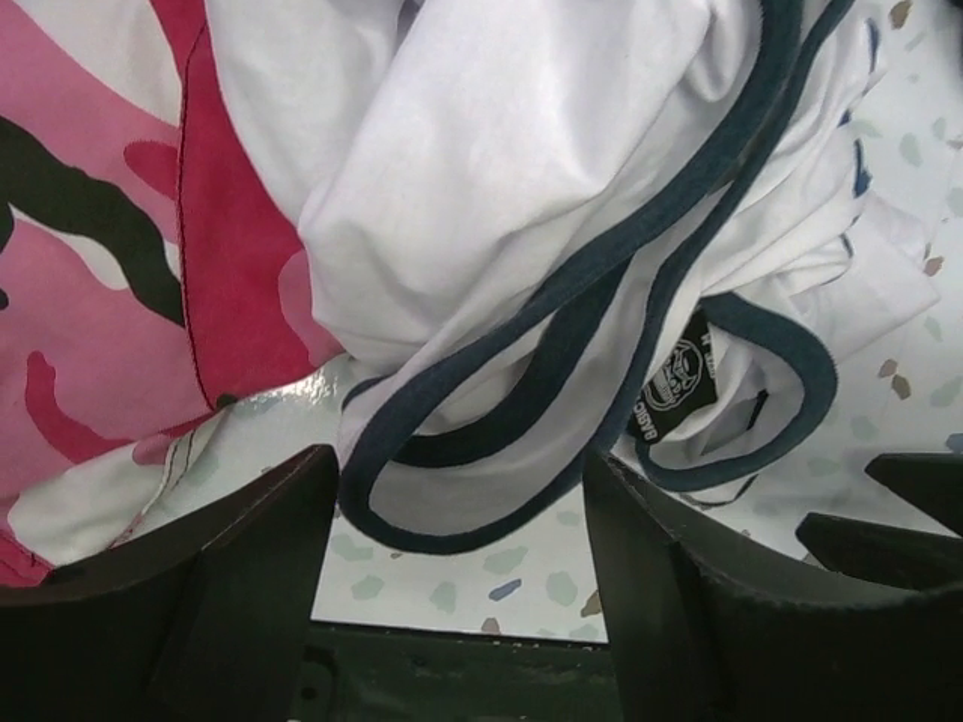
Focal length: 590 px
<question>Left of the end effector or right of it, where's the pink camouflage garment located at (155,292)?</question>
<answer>Left.</answer>
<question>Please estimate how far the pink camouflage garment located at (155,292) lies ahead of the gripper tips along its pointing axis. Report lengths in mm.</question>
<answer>~70mm.</answer>
